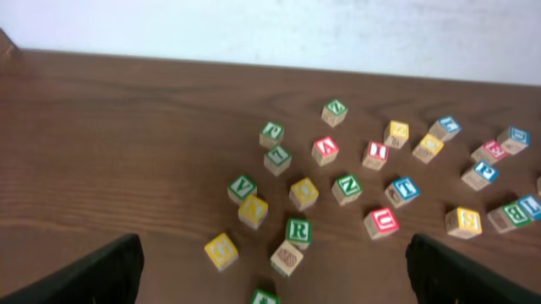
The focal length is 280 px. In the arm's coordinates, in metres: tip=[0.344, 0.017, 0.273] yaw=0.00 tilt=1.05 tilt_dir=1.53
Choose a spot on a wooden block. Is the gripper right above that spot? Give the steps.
Wooden block: pixel (221, 249)
Where the gripper would land: below the picture
Error right in the picture ≈ -0.044 m
Error up in the picture ≈ 0.061 m
Picture right, in the arm's axes = (cos(yaw), sin(yaw)) = (cos(0.00), sin(0.00)) = (1.000, 0.000)
Picture up, in the arm's axes = (-sin(yaw), cos(yaw)) = (0.000, 1.000)
Move = error right * picture right + error up * picture up = -0.044 * (1.000, 0.000) + 0.061 * (0.000, 1.000) = (-0.044, 0.061) m
Goal = tip + move = (0.344, 0.017) + (-0.044, 0.061) = (0.300, 0.078) m
Distance to move = sqrt((-0.044)^2 + 0.061^2) = 0.075 m
Lined up (within 0.02 m)? 0.075 >= 0.02, so no
